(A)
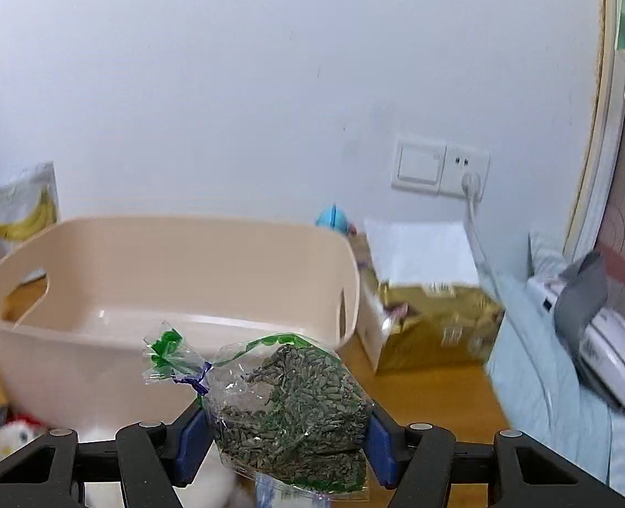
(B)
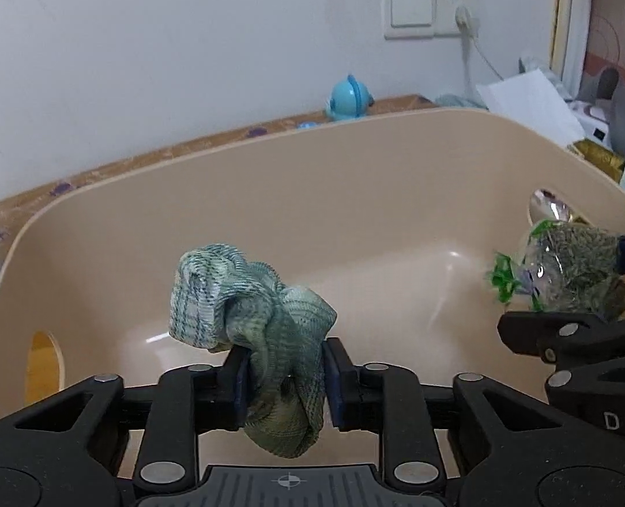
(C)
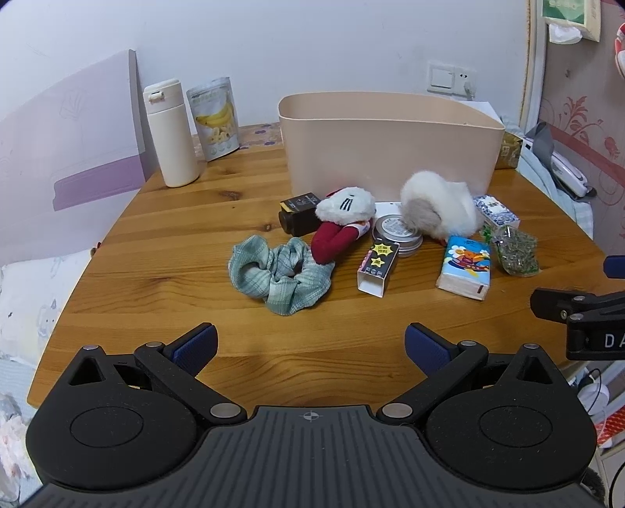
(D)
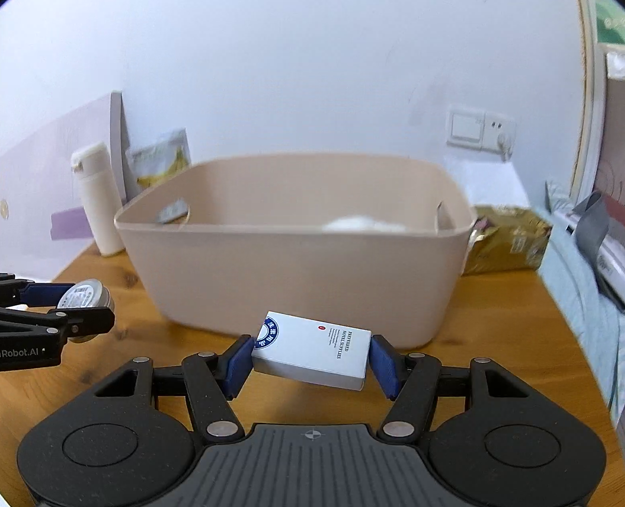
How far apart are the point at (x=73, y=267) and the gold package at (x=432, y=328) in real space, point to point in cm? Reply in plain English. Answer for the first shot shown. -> The distance separating the point at (x=73, y=267) and the gold package at (x=432, y=328) is roughly 36.8cm.
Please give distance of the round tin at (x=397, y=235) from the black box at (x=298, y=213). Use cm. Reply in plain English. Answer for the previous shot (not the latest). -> The distance from the round tin at (x=397, y=235) to the black box at (x=298, y=213) is 10.3cm.
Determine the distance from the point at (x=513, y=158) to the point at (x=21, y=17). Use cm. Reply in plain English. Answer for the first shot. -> The distance separating the point at (x=513, y=158) and the point at (x=21, y=17) is roughly 92.7cm.
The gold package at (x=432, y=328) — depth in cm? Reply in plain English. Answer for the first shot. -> The distance between the lens and the gold package at (x=432, y=328) is 35.9cm.
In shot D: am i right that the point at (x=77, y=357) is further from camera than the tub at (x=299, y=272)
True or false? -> True.
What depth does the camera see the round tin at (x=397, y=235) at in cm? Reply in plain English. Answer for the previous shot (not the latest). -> From where the picture was taken, the round tin at (x=397, y=235) is about 28.1cm away.
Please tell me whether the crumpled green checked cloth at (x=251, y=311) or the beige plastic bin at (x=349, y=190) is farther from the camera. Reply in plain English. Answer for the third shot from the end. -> Out of the crumpled green checked cloth at (x=251, y=311) and the beige plastic bin at (x=349, y=190), the one further from the camera is the beige plastic bin.
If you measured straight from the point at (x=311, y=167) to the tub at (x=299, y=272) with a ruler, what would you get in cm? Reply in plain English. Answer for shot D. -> The point at (x=311, y=167) and the tub at (x=299, y=272) are 20.3cm apart.
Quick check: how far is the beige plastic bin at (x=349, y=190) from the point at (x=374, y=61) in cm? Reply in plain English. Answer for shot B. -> The estimated distance from the point at (x=374, y=61) to the beige plastic bin at (x=349, y=190) is 36.7cm.
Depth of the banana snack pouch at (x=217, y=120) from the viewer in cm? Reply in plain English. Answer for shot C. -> The banana snack pouch at (x=217, y=120) appears at a camera distance of 49.7cm.
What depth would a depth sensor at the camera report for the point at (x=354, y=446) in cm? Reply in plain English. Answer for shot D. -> Seen from the camera, the point at (x=354, y=446) lies at a depth of 5.0cm.
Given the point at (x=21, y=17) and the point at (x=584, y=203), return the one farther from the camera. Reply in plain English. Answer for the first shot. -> Of the point at (x=21, y=17) and the point at (x=584, y=203), the one sitting further away is the point at (x=584, y=203).
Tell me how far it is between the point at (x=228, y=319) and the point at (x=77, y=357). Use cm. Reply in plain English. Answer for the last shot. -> The straight-line distance between the point at (x=228, y=319) and the point at (x=77, y=357) is 18.8cm.
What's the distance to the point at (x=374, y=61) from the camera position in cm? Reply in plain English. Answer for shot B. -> The depth at the point at (x=374, y=61) is 55.0cm.
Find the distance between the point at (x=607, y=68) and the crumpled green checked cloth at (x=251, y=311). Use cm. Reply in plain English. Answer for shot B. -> The straight-line distance between the point at (x=607, y=68) and the crumpled green checked cloth at (x=251, y=311) is 67.9cm.
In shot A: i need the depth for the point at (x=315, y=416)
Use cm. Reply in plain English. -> From the lens, the point at (x=315, y=416) is about 11.6cm away.
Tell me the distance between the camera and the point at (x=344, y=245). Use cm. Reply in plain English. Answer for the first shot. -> Seen from the camera, the point at (x=344, y=245) lies at a depth of 34.8cm.
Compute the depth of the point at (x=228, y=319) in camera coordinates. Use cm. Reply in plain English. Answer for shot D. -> The camera is separated from the point at (x=228, y=319) by 23.2cm.
